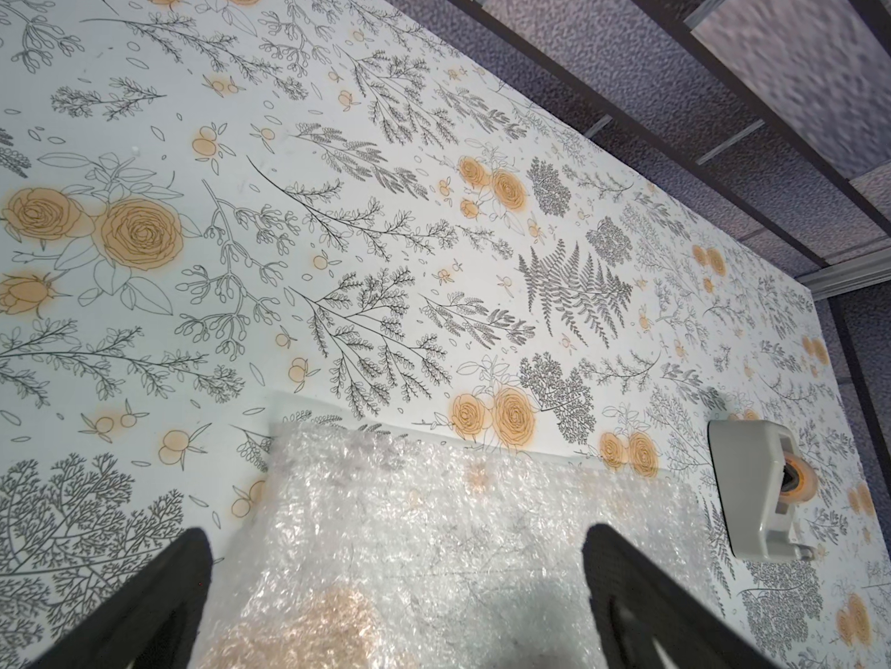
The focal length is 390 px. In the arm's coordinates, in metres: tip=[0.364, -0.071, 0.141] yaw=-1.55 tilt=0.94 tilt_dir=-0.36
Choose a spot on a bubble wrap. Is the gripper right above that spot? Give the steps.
Bubble wrap: pixel (404, 556)
Spot straight below the gripper: (284, 515)
Error right in the picture ≈ 0.070 m
Error up in the picture ≈ -0.021 m
Picture right, in the arm's axes = (cos(yaw), sin(yaw)) = (cos(-1.55), sin(-1.55)) = (0.021, -1.000)
Picture up, in the arm's axes = (-sin(yaw), cos(yaw)) = (1.000, 0.021)
Move = error right × picture right + error up × picture up = 0.070 × (0.021, -1.000) + (-0.021) × (1.000, 0.021) = (-0.020, -0.070) m
New position = tip + move = (0.364, -0.071) + (-0.020, -0.070) = (0.344, -0.141) m
Distance to move = √((-0.020)² + (-0.070)²) = 0.073 m
Lined up (within 0.02 m)? 0.073 ≥ 0.02, so no
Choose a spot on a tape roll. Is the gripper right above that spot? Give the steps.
Tape roll: pixel (799, 477)
Spot straight below the gripper: (284, 515)
Error right in the picture ≈ 0.435 m
Error up in the picture ≈ 0.018 m
Picture right, in the arm's axes = (cos(yaw), sin(yaw)) = (cos(-1.55), sin(-1.55)) = (0.021, -1.000)
Picture up, in the arm's axes = (-sin(yaw), cos(yaw)) = (1.000, 0.021)
Move = error right × picture right + error up × picture up = 0.435 × (0.021, -1.000) + 0.018 × (1.000, 0.021) = (0.027, -0.435) m
New position = tip + move = (0.364, -0.071) + (0.027, -0.435) = (0.391, -0.506) m
Distance to move = √(0.027² + (-0.435)²) = 0.436 m
Lined up (within 0.02 m)? 0.436 ≥ 0.02, so no
